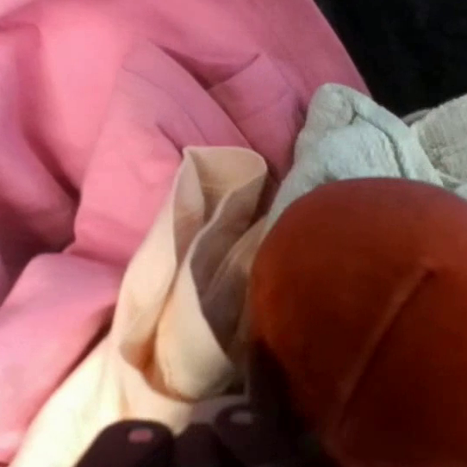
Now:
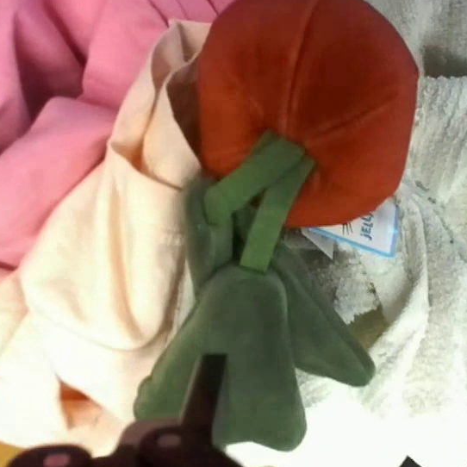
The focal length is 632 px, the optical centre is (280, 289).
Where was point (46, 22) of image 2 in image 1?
[26, 156]
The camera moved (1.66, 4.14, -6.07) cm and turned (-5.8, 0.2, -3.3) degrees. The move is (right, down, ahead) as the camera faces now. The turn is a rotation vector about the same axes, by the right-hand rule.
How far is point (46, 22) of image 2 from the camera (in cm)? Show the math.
In image 1: (26, 156)
Lens distortion: small
Without the rotation = (26, 156) rotated by (5.8, -0.2, 3.3) degrees = (26, 72)
Parallax in y = 72 - 22 = 50 px
Pixels from centre = 72 - 289 = -217 px
Depth = (focal length * move down - pixels from centre * move ahead) / parallax = (632 * 4.14 - (-217) * (-6.07)) / 50 = (2616.48 - 1317.19) / 50 = 1299.29 / 50 = 26.0 cm
